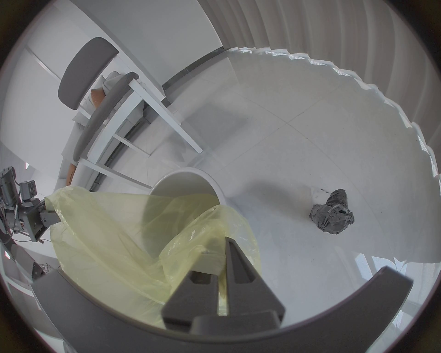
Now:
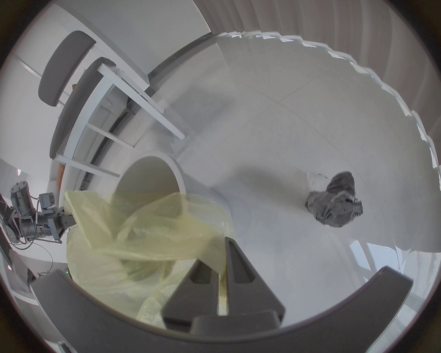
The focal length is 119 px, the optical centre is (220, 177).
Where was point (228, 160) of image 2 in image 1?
[243, 174]
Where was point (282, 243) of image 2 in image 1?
[288, 249]
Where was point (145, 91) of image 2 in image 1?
[162, 102]
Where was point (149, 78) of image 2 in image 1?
[164, 89]
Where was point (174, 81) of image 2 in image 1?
[189, 95]
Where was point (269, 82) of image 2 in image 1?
[280, 102]
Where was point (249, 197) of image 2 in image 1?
[261, 208]
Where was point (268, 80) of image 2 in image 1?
[279, 100]
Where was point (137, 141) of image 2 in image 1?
[153, 150]
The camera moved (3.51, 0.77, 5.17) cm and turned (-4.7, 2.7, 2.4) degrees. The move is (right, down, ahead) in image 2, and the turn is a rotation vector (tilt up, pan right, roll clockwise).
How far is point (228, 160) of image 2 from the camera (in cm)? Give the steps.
Match in image 1: (243, 174)
Lens distortion: small
With the camera's turn undone = (243, 174) rotated by (4.7, -2.7, -2.4) degrees = (237, 163)
Shift in x = 237 - 228 = 9 px, too small to triangulate
Depth ≈ 39.3 cm
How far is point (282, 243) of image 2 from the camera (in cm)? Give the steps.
Match in image 1: (288, 249)
Lens distortion: too large to triangulate
Depth ≈ 26.4 cm
